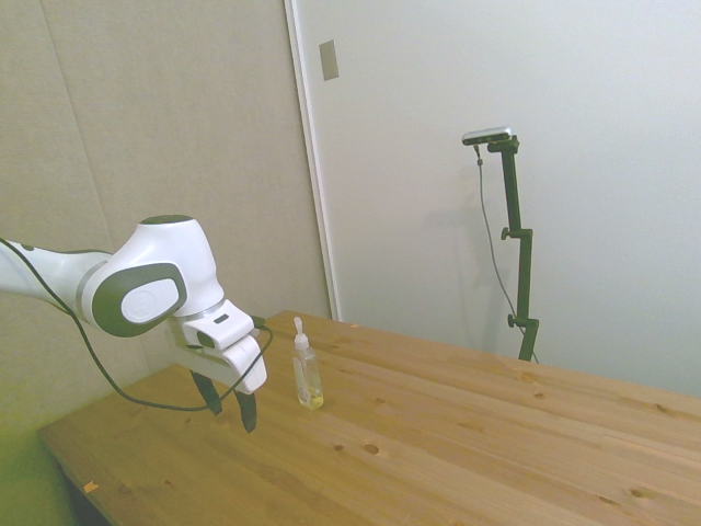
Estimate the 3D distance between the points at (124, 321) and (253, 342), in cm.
17.0
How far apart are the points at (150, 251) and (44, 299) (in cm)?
15.5
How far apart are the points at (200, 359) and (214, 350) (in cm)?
7.5
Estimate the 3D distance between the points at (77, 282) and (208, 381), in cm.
26.7
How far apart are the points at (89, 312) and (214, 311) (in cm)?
15.2
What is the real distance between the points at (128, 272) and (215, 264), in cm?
12.4
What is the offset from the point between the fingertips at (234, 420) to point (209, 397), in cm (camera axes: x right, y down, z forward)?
-4.3, -3.6, 0.5
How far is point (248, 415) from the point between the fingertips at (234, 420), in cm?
6.2
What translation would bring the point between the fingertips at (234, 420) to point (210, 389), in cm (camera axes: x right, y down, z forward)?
-4.1, -4.9, 0.6
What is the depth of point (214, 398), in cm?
72.2
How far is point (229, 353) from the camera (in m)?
0.58
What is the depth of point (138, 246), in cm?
54.0
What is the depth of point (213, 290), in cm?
60.8
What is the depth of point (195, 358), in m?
0.67
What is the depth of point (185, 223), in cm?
57.0
